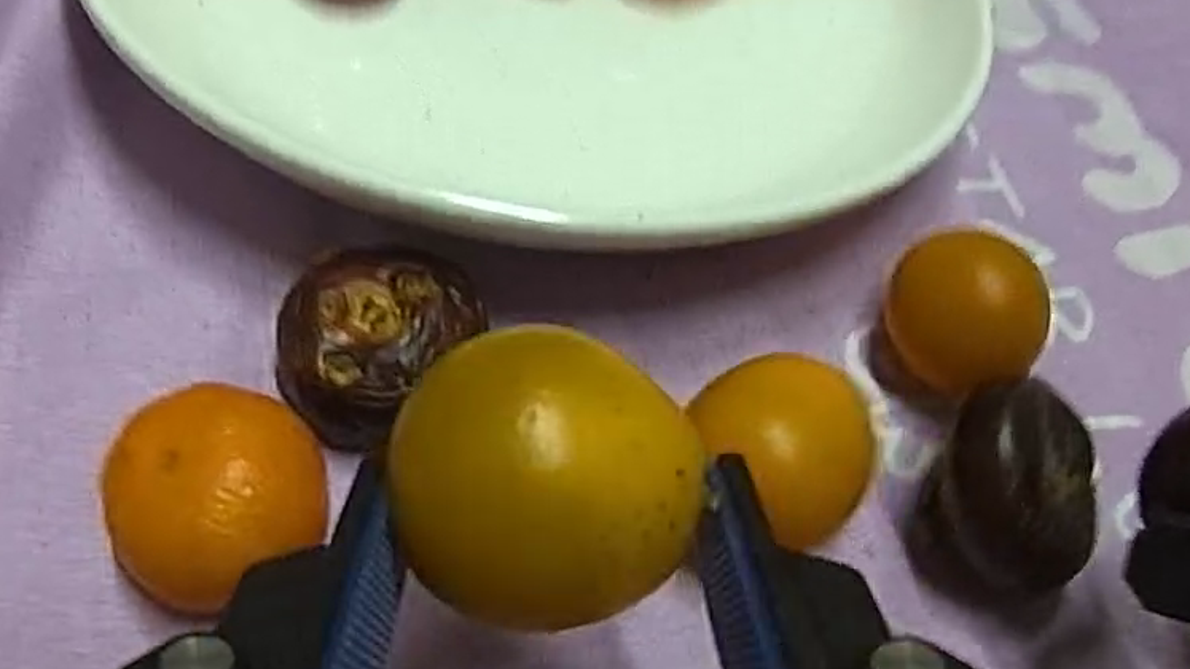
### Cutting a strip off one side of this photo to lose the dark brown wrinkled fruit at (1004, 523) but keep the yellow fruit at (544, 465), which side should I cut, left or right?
right

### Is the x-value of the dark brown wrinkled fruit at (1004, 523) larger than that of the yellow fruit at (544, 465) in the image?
yes

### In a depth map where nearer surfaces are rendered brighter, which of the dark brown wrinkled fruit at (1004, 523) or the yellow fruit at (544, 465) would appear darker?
the dark brown wrinkled fruit

